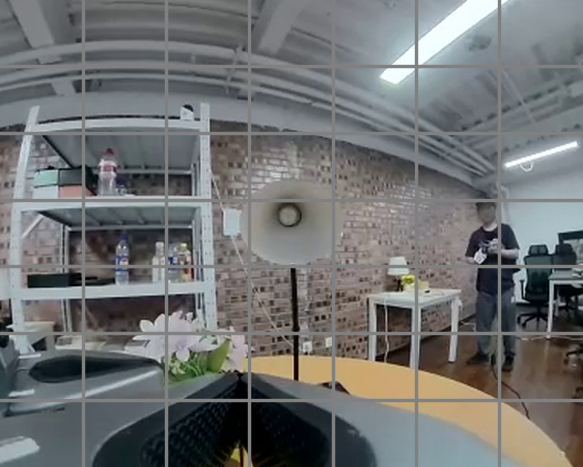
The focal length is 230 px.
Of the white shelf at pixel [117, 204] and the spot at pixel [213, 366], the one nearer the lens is the spot at pixel [213, 366].
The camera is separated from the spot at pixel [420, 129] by 2.64m.
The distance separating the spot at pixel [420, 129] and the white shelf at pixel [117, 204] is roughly 3.15m.
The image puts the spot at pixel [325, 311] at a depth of 1.99m.
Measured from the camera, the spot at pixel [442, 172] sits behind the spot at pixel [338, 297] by 1.29m.
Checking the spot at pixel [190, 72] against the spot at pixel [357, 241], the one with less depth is the spot at pixel [190, 72].
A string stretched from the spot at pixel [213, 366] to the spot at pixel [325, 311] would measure 1.77m.
